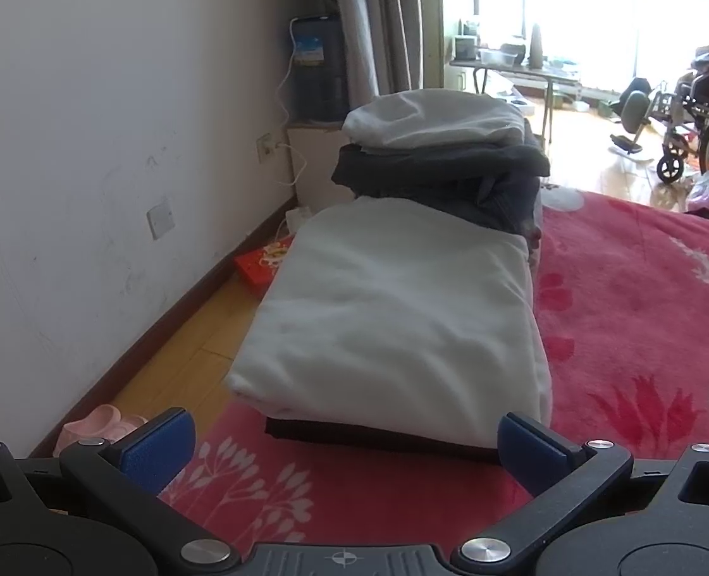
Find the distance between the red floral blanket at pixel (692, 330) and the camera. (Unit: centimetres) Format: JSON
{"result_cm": 50.8}
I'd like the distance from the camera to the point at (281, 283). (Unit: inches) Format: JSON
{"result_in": 17.3}
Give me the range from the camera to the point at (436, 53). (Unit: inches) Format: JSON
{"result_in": 74.7}
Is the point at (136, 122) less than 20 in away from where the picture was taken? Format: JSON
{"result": false}
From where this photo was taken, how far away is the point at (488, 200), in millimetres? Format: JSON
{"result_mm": 525}
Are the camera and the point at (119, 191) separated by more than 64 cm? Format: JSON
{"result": true}
